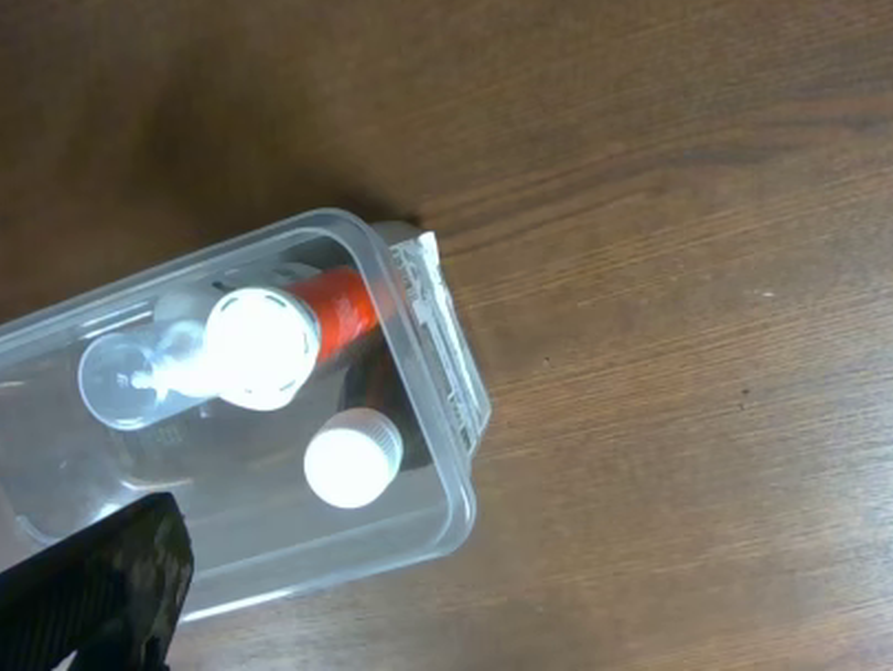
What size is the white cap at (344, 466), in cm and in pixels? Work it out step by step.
Actual span ≈ 3.5 cm
Edges: (317, 494), (389, 422)
Span in pixels = √((389 − 317)² + (494 − 422)²) = 102 px
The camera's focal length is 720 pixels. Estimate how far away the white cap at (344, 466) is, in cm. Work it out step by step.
Depth = focal length × actual span ÷ span in pixels = 720 × 3.5 ÷ 102 = 24.7 cm
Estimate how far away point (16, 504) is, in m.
0.41
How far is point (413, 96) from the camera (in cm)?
33.6
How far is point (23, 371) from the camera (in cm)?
39.0
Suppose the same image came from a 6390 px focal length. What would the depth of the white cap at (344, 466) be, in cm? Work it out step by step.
Depth = focal length × actual span ÷ span in pixels = 6390 × 3.5 ÷ 102 = 219.3 cm
